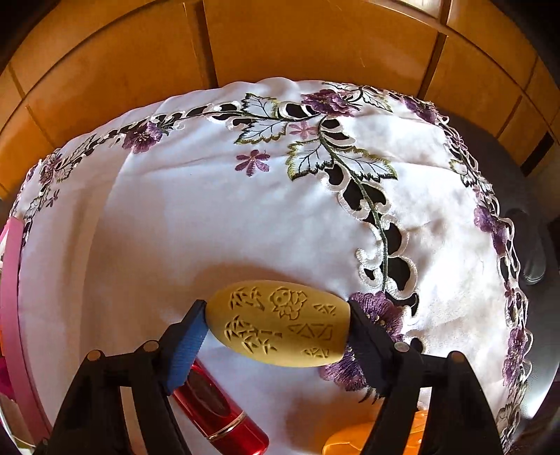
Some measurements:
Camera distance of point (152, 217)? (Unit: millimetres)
144 mm
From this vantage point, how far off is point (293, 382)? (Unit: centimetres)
10.1 cm
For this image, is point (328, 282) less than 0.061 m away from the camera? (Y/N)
N
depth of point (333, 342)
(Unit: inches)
3.5 in
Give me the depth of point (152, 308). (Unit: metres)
0.117 m
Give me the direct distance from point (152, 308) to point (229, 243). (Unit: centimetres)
6.7 cm
